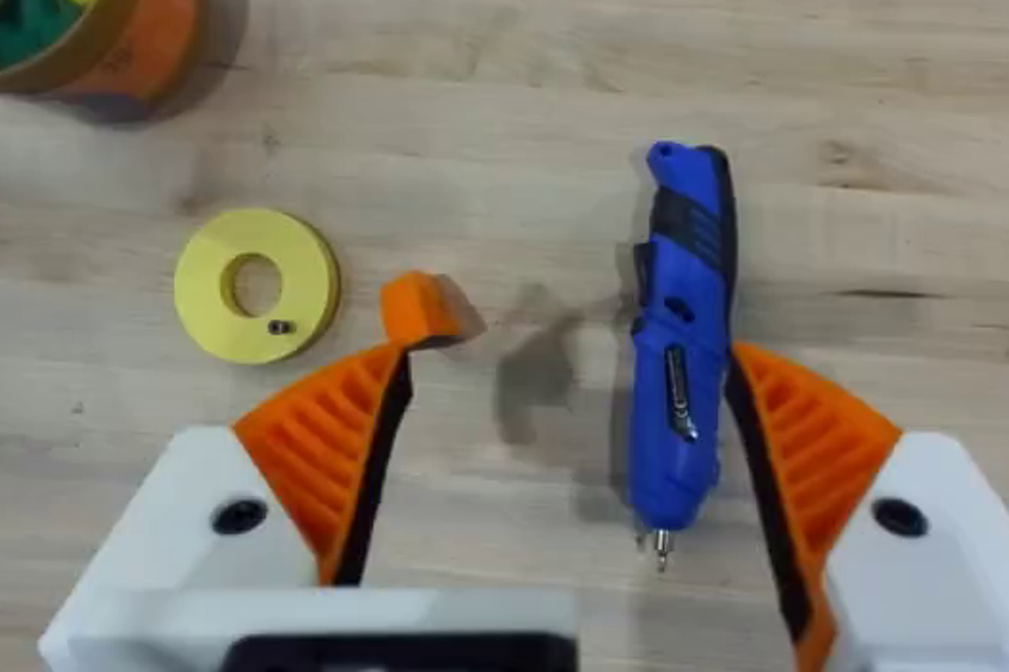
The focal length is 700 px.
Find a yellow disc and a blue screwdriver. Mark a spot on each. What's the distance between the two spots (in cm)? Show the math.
Yellow disc: at (249, 232), depth ~ 39.5 cm
Blue screwdriver: at (688, 251), depth ~ 36.5 cm
Offset in the image plane ~ 24.2 cm
Depth offset = 39.5 - 36.5 = 3.0 cm
Distance = sqrt(offset in the image plane**2 + depth offset**2) = sqrt(24.2**2 + 3.0**2) = 24.4 cm
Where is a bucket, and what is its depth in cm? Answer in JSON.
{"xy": [110, 69], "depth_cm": 35.0}
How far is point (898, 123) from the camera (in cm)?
39.9
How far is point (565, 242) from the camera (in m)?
0.41
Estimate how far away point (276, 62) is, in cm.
41.2
